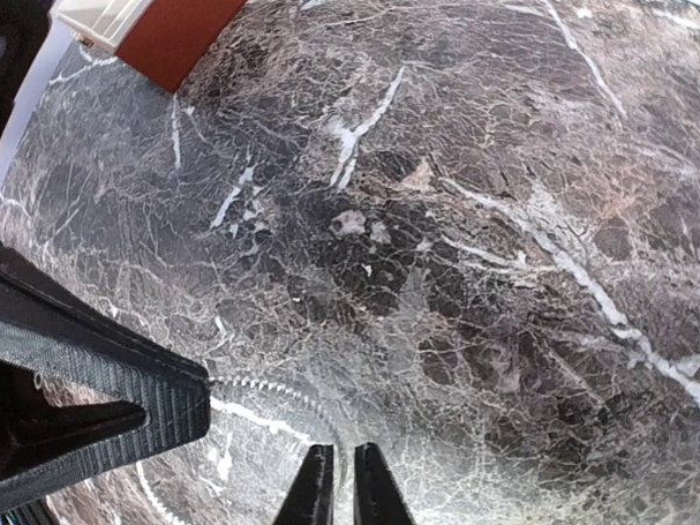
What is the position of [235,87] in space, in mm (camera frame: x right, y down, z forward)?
(-69, -107, 218)

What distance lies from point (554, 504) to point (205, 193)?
0.226 metres

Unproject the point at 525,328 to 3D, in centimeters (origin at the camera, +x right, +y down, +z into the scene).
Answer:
(6.6, 2.5, 13.8)

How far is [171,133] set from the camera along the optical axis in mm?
233

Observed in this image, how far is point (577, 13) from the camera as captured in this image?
0.485 ft

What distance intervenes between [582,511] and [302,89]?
23.7cm

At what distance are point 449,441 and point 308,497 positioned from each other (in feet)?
0.290

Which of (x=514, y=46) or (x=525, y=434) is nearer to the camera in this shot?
(x=525, y=434)

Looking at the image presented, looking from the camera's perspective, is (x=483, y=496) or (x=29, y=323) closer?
(x=29, y=323)

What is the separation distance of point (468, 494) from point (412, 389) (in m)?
0.050

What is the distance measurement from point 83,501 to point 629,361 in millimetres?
351

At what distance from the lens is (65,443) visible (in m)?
0.073

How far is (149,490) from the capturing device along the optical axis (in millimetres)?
191

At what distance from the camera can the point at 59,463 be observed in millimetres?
68

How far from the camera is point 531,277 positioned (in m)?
0.140

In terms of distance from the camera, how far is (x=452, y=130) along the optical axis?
6.40 inches

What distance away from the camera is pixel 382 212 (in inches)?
6.61

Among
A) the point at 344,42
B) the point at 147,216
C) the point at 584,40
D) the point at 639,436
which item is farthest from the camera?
the point at 147,216

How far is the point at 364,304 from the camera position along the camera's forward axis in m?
0.164

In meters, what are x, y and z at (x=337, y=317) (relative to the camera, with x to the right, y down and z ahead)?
(-0.005, 0.023, 0.167)

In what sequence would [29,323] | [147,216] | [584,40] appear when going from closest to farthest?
[29,323], [584,40], [147,216]

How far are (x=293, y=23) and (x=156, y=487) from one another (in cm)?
29.3
